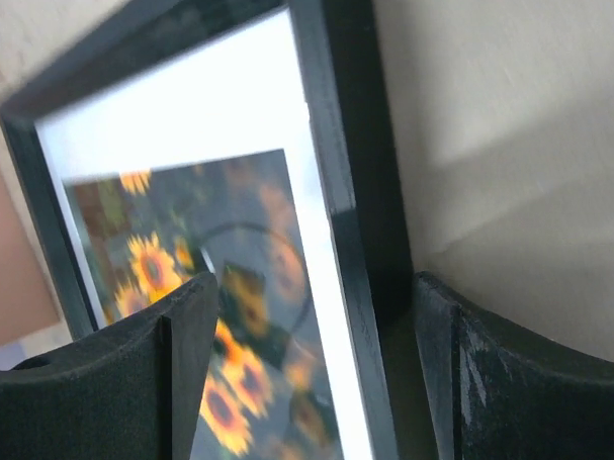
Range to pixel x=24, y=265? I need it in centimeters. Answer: 48.7 cm
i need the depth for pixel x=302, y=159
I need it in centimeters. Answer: 16.6 cm
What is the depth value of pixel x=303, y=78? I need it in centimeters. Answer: 13.8 cm
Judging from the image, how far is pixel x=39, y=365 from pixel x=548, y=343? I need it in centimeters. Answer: 9.3 cm
